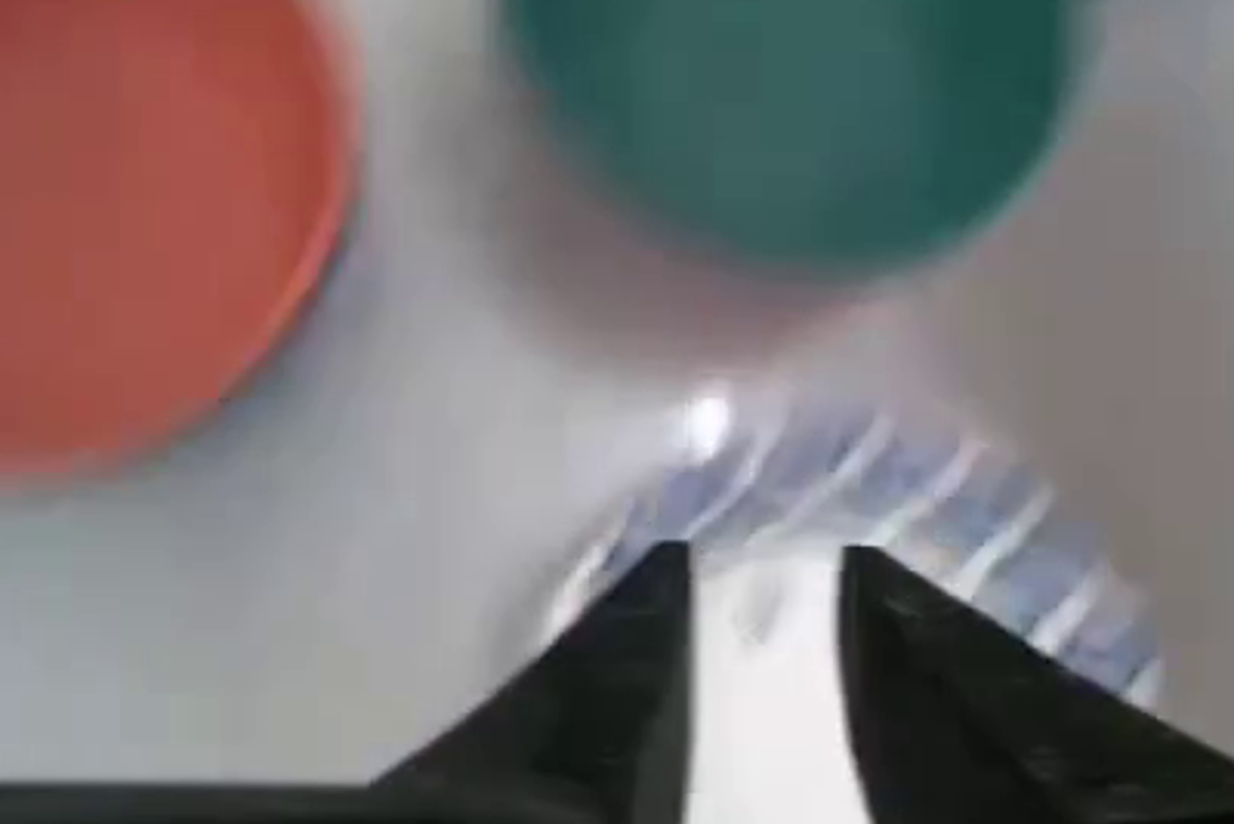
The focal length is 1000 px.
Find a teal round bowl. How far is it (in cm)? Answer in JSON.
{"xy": [791, 26], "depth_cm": 29.4}
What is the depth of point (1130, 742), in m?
0.064
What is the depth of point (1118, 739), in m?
0.064
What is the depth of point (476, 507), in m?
0.290
